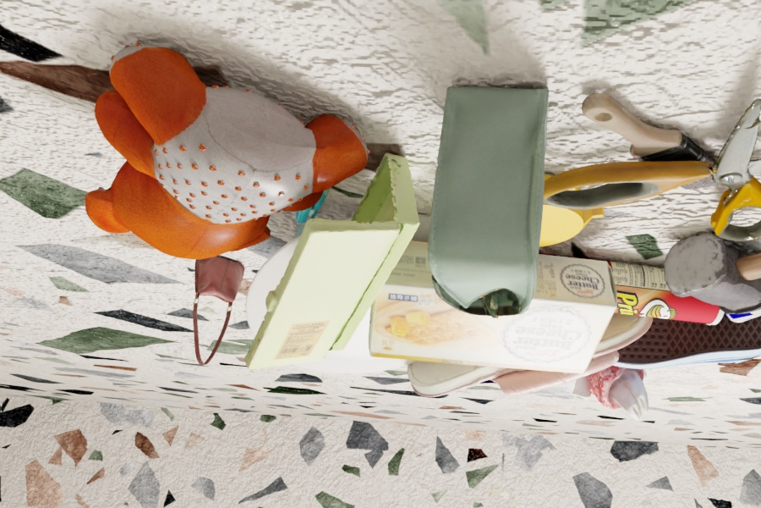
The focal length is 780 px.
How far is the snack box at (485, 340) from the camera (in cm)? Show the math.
Edges: (376, 297), (610, 320)
Real span across the view ~ 21.1 cm
Apparent span = sqrt((610 - 376)**2 + (320 - 297)**2) = 235 px
Depth = focal length * real span / apparent span = 780 * 21.1 / 235 = 70.0 cm
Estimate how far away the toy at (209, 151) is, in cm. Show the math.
Edges: (111, 65), (363, 168)
Real span across the view ~ 18.3 cm
Apparent span = sqrt((363 - 111)**2 + (168 - 65)**2) = 272 px
Depth = focal length * real span / apparent span = 780 * 18.3 / 272 = 52.5 cm
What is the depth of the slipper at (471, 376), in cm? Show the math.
Edges: (411, 385), (649, 329)
Real span across the view ~ 26.4 cm
Apparent span = sqrt((649 - 411)**2 + (385 - 329)**2) = 244 px
Depth = focal length * real span / apparent span = 780 * 26.4 / 244 = 84.4 cm
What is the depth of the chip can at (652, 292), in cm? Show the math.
Edges: (616, 300), (724, 313)
Real span across the view ~ 10.7 cm
Apparent span = sqrt((724 - 616)**2 + (313 - 300)**2) = 109 px
Depth = focal length * real span / apparent span = 780 * 10.7 / 109 = 76.6 cm
